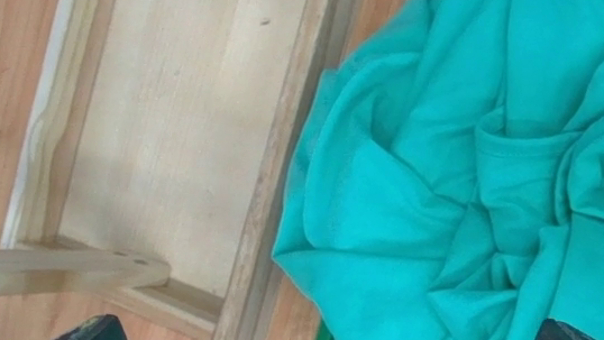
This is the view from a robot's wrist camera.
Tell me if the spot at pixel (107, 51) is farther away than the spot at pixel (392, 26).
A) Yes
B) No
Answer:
A
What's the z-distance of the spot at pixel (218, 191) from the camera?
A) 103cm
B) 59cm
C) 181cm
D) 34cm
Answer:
B
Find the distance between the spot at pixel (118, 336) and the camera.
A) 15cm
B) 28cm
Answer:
A
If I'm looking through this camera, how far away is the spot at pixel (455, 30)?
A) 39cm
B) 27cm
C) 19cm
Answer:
A
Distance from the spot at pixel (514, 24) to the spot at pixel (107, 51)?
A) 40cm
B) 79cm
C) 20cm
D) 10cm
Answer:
A
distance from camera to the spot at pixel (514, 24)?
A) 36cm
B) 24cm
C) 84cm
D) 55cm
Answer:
A
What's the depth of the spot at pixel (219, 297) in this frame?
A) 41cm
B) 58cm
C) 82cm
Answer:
B
